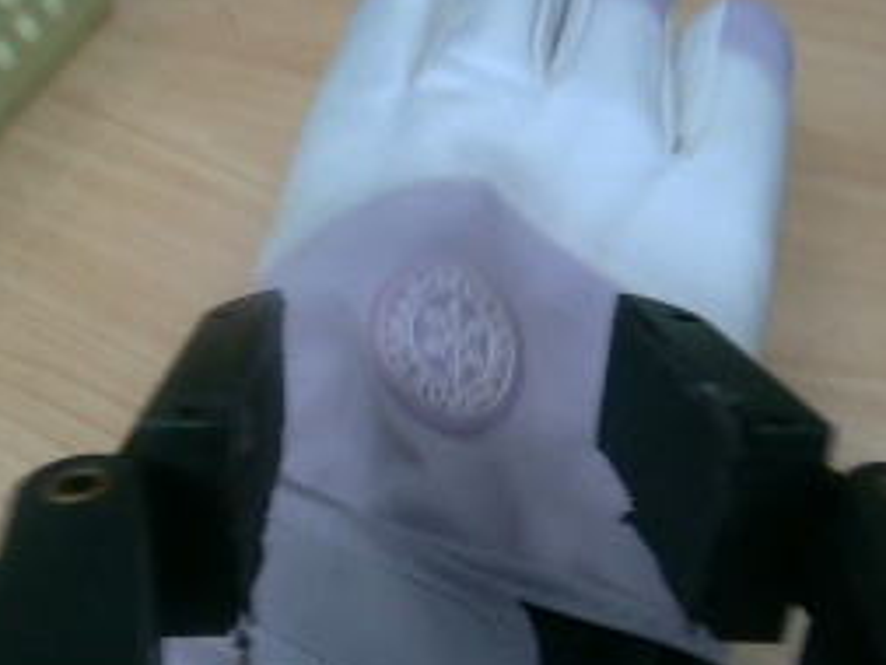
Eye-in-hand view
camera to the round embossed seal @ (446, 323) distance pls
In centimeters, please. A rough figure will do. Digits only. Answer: 11
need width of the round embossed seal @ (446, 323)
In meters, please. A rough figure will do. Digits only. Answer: 0.02
